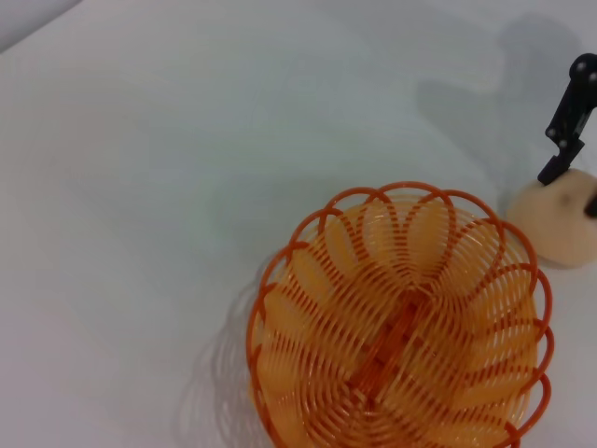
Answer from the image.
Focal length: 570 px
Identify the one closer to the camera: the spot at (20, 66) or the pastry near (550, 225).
the pastry near (550, 225)
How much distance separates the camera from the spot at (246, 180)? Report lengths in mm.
around 387 millimetres
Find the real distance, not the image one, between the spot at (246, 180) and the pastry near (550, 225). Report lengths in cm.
around 19.5 centimetres
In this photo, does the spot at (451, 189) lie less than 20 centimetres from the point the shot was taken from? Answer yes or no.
no
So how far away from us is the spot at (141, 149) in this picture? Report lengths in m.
around 0.394 metres
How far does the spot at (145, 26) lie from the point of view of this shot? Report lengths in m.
around 0.463 metres
